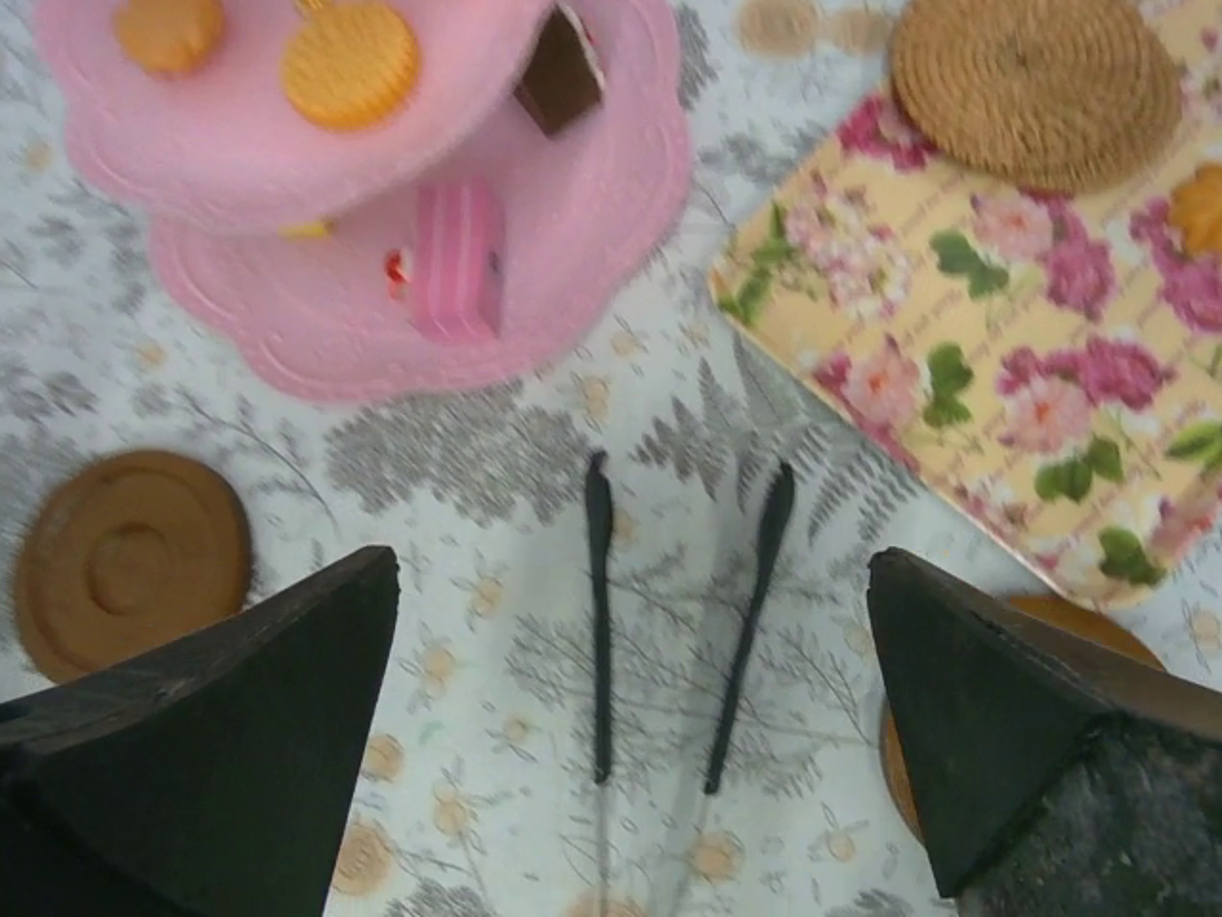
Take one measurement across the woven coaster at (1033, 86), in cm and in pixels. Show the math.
Physical size ≈ 12.0 cm
Edge pixels: (896, 97), (1180, 97)
Apparent size = 1180 − 896 = 284 px
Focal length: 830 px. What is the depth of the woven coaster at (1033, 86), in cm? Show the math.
Distance from the camera = focal length × physical size ÷ apparent size = 830 × 12.0 ÷ 284 = 35.1 cm
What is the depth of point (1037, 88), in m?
0.347
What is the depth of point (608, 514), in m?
0.345
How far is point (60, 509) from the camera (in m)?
0.367
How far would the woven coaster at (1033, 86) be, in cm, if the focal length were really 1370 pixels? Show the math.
Distance from the camera = focal length × physical size ÷ apparent size = 1370 × 12.0 ÷ 284 = 57.9 cm
